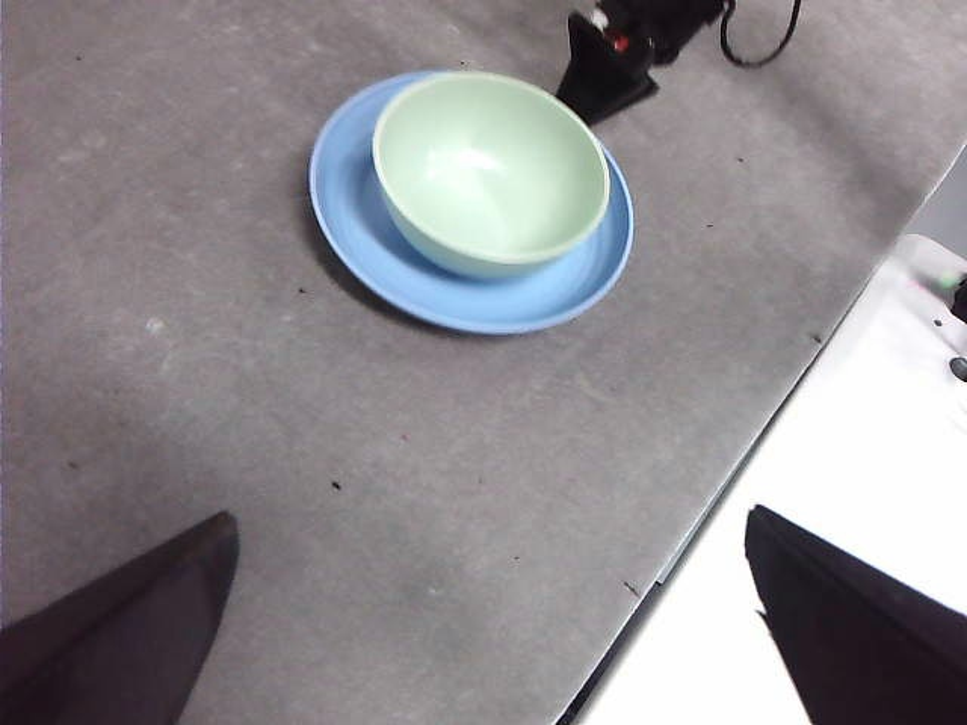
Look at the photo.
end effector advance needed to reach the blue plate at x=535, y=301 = 30.1 centimeters
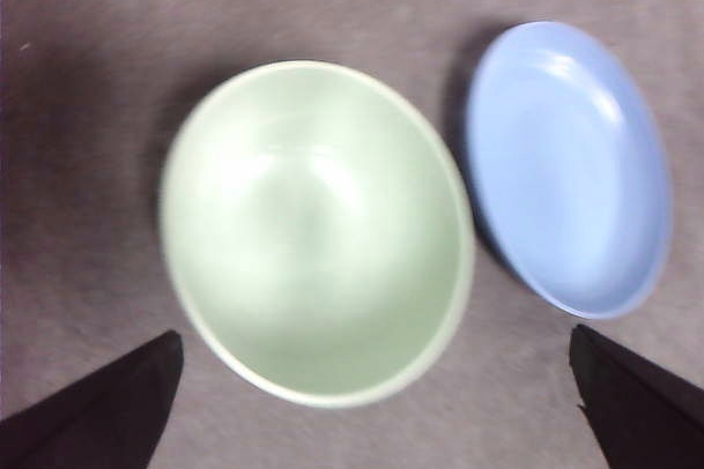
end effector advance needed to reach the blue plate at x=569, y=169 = 25.9 centimeters
